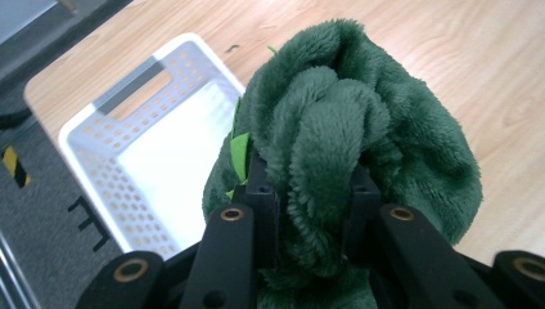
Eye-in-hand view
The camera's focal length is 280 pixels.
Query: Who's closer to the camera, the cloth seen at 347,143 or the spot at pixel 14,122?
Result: cloth seen at 347,143
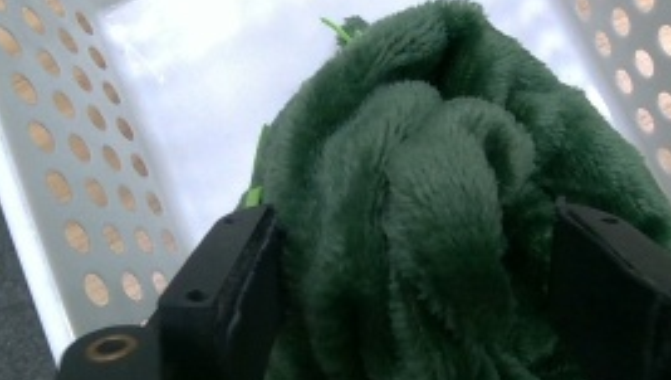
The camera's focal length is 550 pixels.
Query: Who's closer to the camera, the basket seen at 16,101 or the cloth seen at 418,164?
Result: cloth
